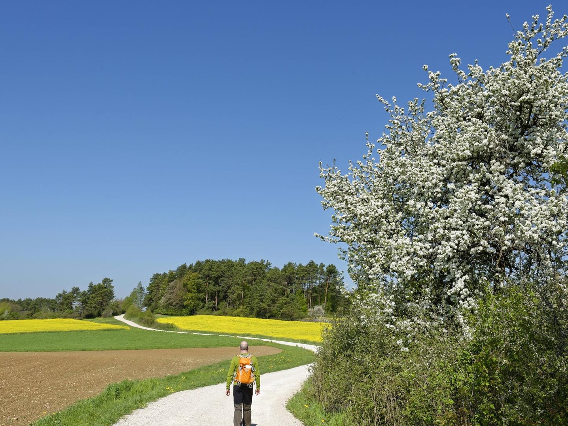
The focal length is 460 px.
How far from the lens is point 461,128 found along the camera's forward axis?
14.9 metres

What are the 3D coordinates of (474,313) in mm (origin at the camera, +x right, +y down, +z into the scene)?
(4474, 2351, 10501)

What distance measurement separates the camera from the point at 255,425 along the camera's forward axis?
11.4m

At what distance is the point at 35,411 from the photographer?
14.8 m

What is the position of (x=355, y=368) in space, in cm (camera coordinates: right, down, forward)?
(180, 390, 1148)

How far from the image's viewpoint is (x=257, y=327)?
70.7 meters

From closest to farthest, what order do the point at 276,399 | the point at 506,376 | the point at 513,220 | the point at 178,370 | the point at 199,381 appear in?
the point at 506,376 → the point at 513,220 → the point at 276,399 → the point at 199,381 → the point at 178,370

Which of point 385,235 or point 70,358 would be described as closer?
point 385,235

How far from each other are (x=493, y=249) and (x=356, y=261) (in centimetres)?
635

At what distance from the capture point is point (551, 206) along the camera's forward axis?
11633 millimetres

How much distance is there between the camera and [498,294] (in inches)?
313

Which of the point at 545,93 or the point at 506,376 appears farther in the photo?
the point at 545,93

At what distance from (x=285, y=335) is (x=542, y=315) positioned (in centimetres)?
5615

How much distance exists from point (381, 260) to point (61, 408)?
11.0 metres

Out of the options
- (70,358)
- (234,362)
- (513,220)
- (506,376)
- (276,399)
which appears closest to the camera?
(506,376)

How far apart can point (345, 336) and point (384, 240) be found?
11.1ft

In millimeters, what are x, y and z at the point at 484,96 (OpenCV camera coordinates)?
(6457, -3739, 14355)

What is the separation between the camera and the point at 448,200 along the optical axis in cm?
1468

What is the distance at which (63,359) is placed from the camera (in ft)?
117

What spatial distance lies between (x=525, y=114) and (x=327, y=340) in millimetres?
9577

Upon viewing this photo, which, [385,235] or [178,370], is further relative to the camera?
[178,370]

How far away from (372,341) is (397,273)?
3806 millimetres

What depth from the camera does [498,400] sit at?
600cm
